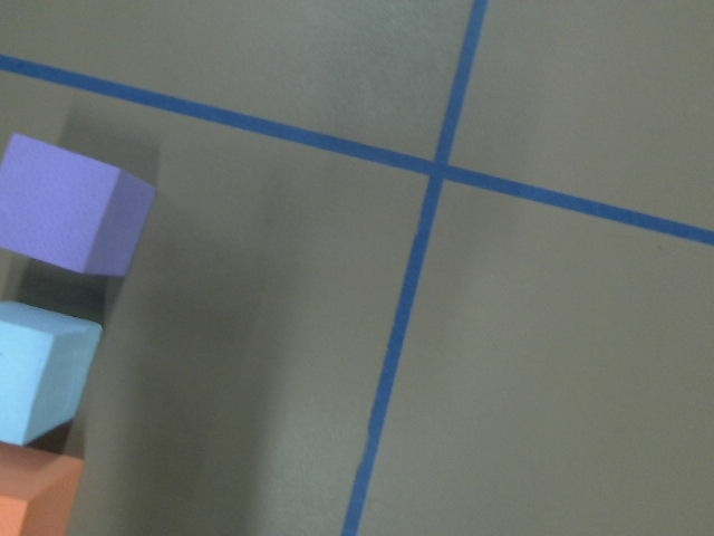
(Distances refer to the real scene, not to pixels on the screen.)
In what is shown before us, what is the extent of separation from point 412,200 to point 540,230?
0.302 ft

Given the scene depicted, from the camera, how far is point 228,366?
1.116 ft

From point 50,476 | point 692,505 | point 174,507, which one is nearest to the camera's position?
point 50,476

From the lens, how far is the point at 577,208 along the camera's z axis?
0.359 meters

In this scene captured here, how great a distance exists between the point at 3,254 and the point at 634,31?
0.456 metres

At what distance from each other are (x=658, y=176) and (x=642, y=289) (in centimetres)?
8.1

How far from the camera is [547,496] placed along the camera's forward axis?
352 mm

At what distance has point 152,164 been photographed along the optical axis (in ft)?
1.118

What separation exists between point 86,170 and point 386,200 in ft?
0.596

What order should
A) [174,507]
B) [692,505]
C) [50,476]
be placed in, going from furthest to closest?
[692,505], [174,507], [50,476]

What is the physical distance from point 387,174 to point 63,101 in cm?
22.0

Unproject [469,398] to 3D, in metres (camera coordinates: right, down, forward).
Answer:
(0.076, 0.090, 0.350)

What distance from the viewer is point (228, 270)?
342 millimetres

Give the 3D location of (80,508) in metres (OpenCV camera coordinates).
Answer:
(-0.178, 0.157, 0.331)

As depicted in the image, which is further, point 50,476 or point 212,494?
point 212,494

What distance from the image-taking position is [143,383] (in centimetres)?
33.6

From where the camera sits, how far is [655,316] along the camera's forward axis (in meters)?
0.361

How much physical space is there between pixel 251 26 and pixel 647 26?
0.918ft

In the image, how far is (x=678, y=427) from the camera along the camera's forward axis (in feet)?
1.179

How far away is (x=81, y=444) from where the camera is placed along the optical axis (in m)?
0.332

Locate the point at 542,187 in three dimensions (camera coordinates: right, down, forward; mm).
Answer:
(129, -55, 358)

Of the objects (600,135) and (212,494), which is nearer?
(212,494)
